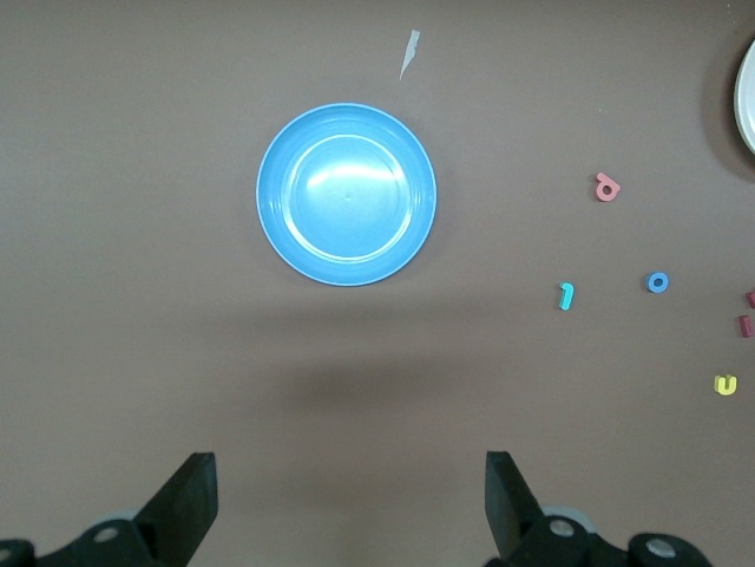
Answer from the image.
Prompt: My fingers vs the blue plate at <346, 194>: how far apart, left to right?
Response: It's 3.0 centimeters left.

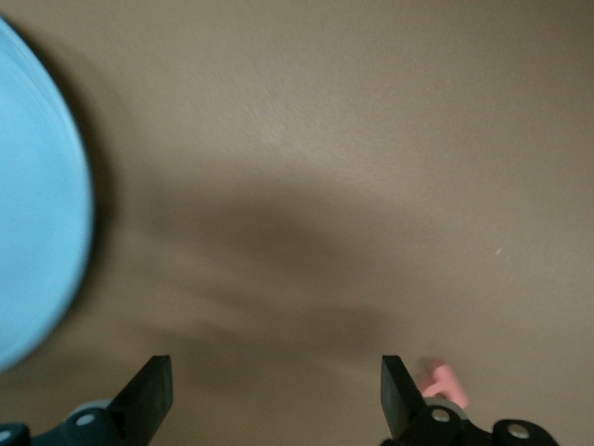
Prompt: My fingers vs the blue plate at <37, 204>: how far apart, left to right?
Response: It's 12.3 centimeters left.

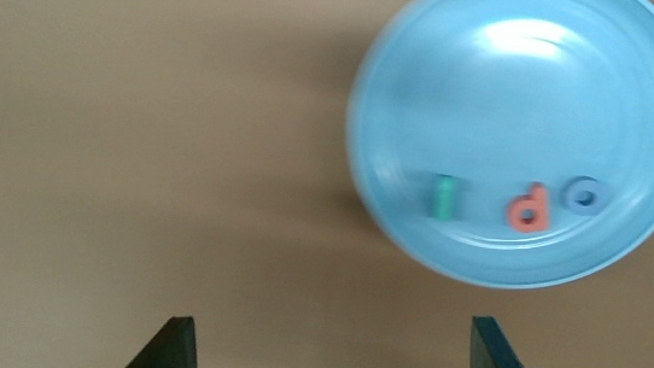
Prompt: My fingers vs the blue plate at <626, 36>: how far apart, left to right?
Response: It's 16.0 centimeters right.

